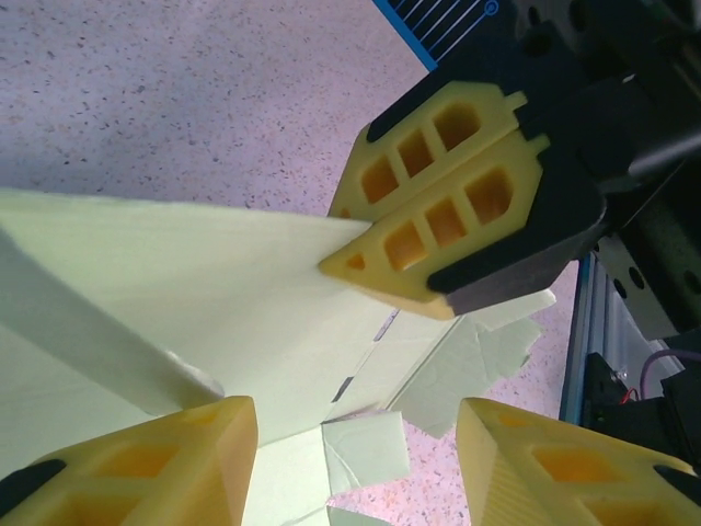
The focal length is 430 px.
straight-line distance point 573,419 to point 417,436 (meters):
0.217
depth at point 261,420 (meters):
0.181
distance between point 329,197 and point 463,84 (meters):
0.236
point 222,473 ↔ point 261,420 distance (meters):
0.113
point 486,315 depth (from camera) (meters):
0.195
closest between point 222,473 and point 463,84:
point 222,473
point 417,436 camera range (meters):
0.281
